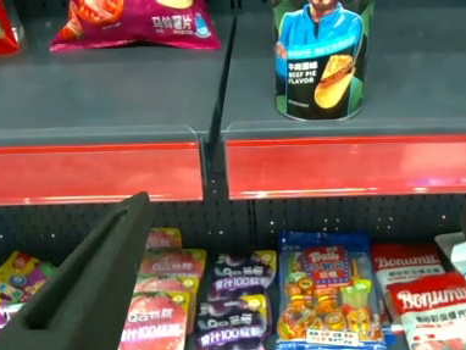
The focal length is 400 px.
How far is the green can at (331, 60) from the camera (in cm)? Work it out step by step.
Real span ≈ 5.8 cm
Edge pixels: (275, 60), (365, 60)
Span in pixels = 365 - 275 = 90 px
Depth = focal length × real span / span in pixels = 400 × 5.8 / 90 = 25.8 cm
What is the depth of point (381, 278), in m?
0.647
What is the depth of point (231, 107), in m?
0.290
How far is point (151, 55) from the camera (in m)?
0.380
